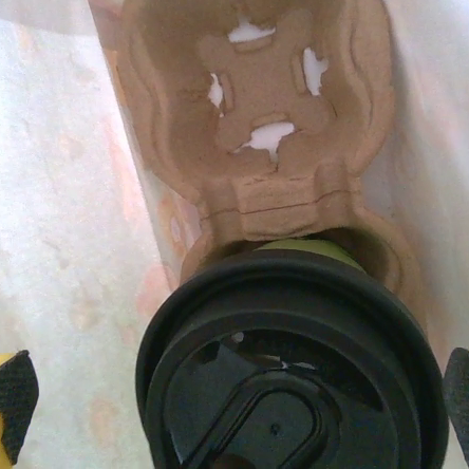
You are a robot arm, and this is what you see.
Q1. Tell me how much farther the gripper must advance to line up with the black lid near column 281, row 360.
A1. About 1.2cm

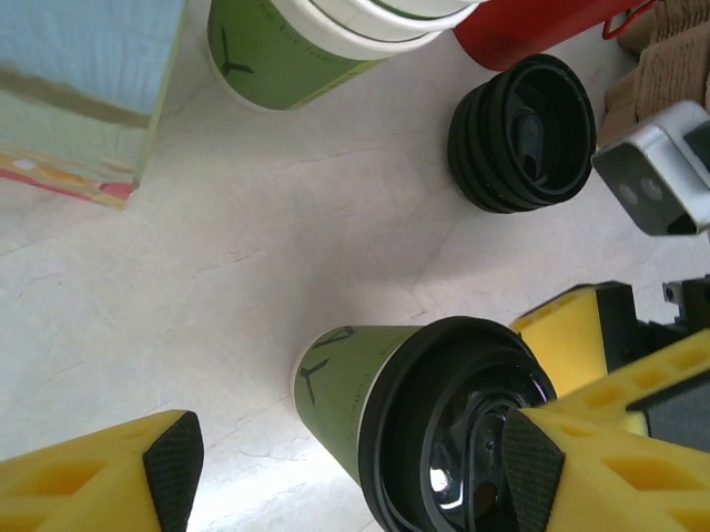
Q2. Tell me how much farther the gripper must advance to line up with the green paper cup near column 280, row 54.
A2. About 11.8cm

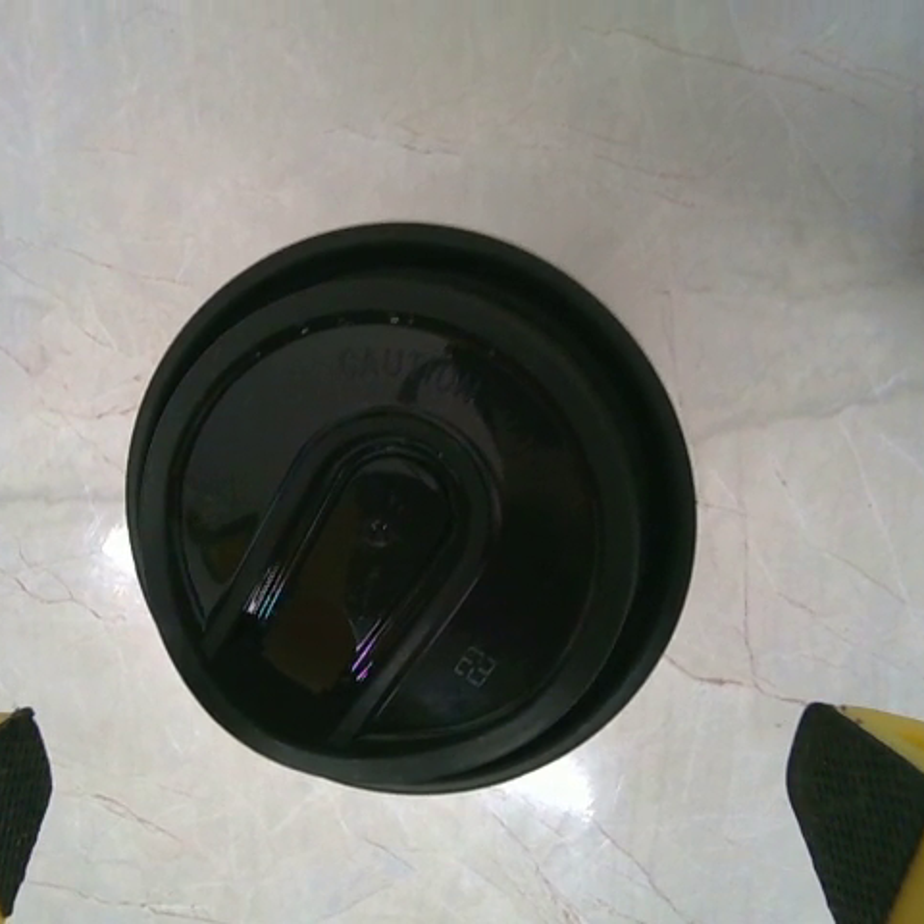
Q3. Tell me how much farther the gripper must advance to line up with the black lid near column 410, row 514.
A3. About 2.3cm

